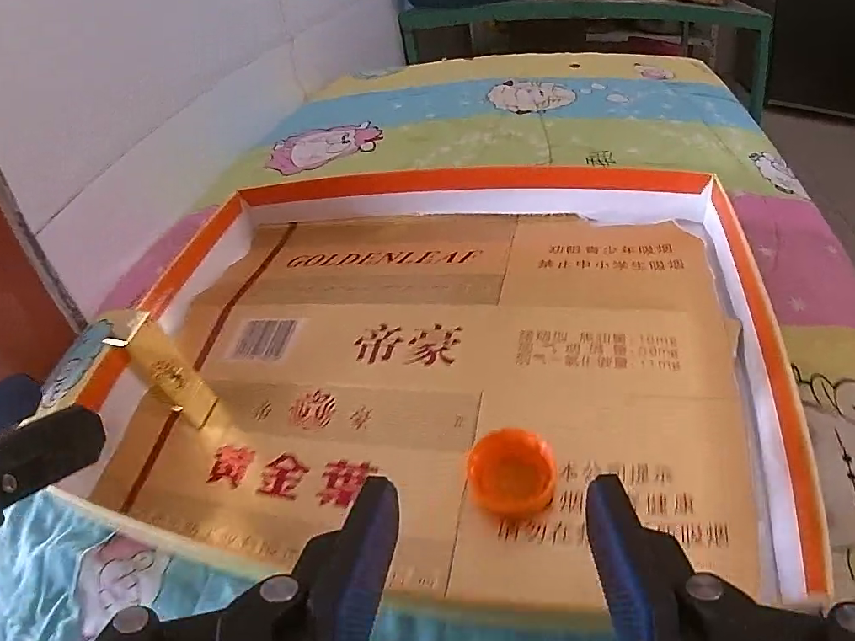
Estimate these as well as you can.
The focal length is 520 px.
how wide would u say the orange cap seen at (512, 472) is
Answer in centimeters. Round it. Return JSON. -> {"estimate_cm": 3}
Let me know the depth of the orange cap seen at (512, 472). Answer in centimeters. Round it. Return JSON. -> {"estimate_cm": 17}
